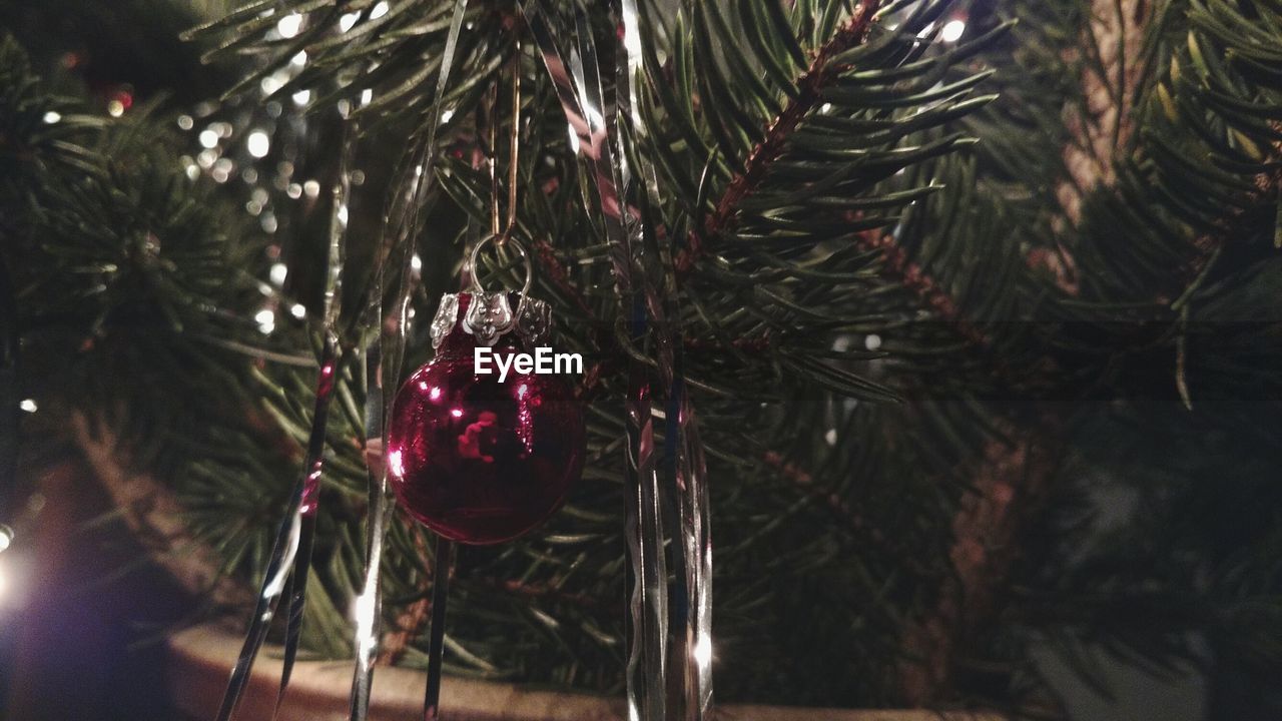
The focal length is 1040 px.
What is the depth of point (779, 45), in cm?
16.0
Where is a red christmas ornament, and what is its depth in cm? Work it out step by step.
Pixel: (485, 426)
Opposite edges: (477, 542), (493, 295)
Span in the image = √((493 - 477)² + (542 - 295)²) = 248 px
True span ≈ 3.8 cm
Distance = focal length × true span / span in the image = 1040 × 3.8 / 248 = 15.9 cm
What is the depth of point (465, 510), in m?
0.158
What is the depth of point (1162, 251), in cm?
19.5
